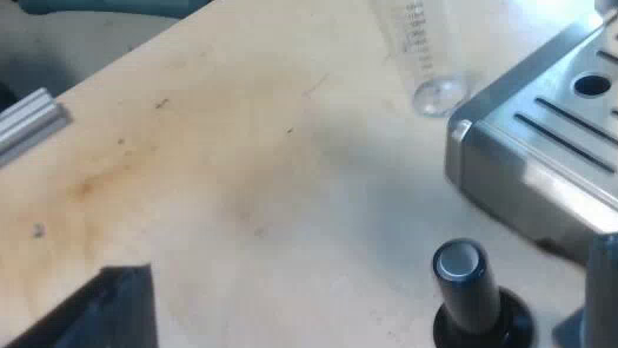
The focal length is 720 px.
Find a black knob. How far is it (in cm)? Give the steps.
Pixel: (483, 333)
Opposite edges: (435, 342), (505, 290)
Span in the image = sqrt((505 - 435)^2 + (342 - 290)^2) = 87 px
Actual span ≈ 4.4 cm
Depth = focal length * actual span / span in the image = 720 * 4.4 / 87 = 36.4 cm
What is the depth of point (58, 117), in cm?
60.7
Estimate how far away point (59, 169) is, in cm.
56.6
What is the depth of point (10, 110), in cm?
61.6
